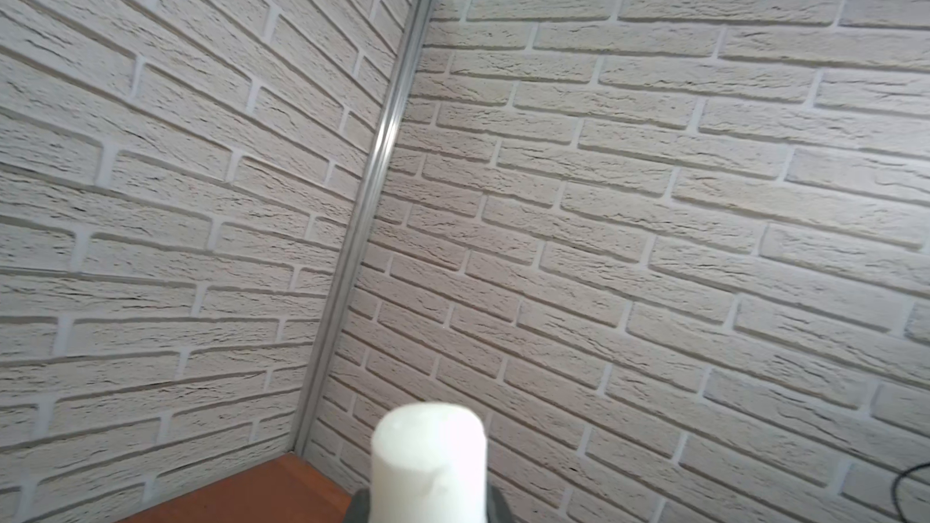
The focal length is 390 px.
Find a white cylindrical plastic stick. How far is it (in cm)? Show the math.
Location: (428, 522)
Edge pixels: (370, 508), (485, 510)
Size in the image = √((485 − 370)² + (510 − 508)²) = 115 px
True size ≈ 2.2 cm
Depth = focal length × true size / size in the image = 390 × 2.2 / 115 = 7.5 cm
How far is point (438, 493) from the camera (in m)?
0.070
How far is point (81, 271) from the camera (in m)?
0.440
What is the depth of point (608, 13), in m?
0.604
